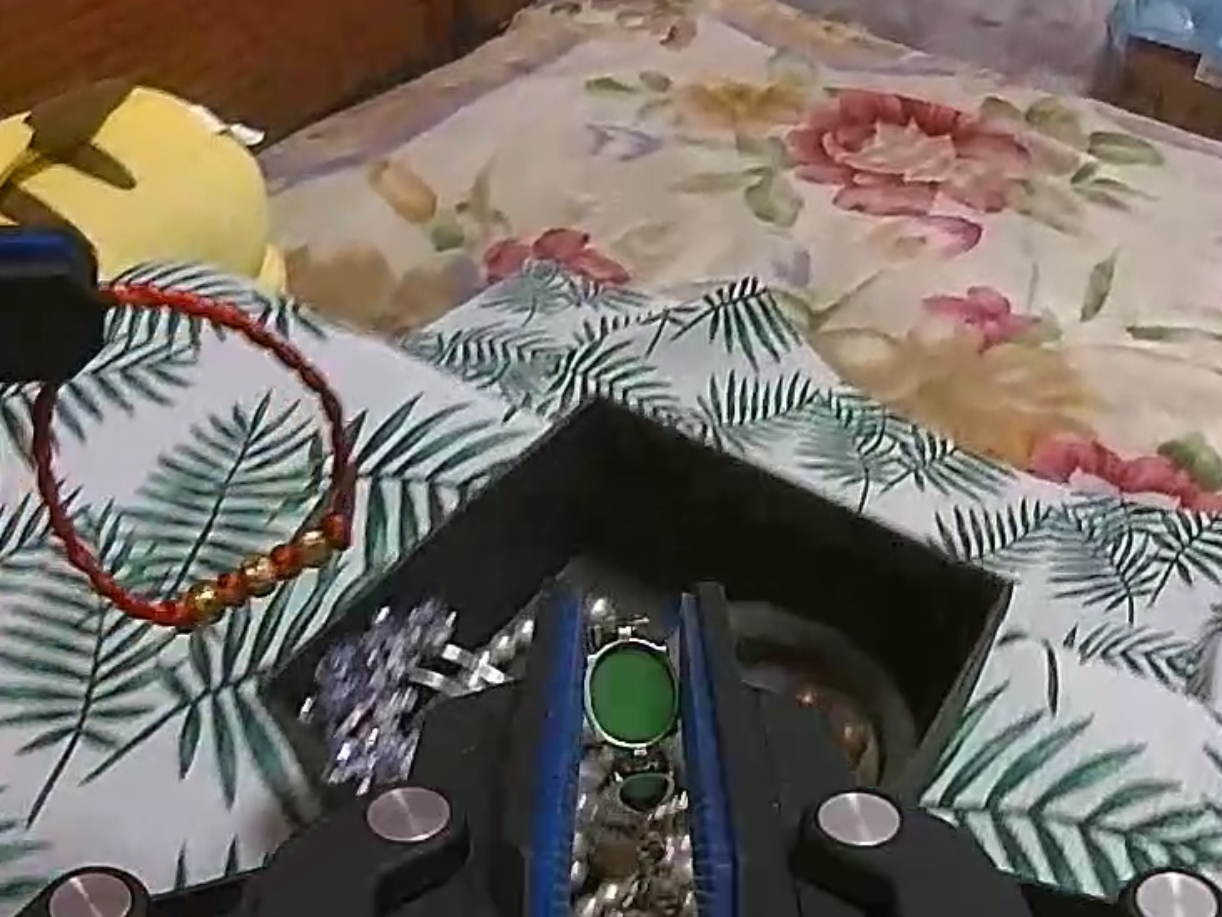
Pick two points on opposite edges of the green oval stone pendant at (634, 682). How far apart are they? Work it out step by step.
Actual size ≈ 1.3 cm
Edges: (634, 640), (634, 744)
Size in the image = 744 - 640 = 104 px
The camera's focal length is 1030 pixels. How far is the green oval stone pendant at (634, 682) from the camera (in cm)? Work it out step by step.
Distance = focal length * actual size / size in the image = 1030 * 1.3 / 104 = 12.9 cm
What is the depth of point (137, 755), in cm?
25.8
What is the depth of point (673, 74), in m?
1.234
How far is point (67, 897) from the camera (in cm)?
6.4
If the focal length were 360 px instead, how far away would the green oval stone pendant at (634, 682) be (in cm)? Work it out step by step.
Distance = focal length * actual size / size in the image = 360 * 1.3 / 104 = 4.5 cm
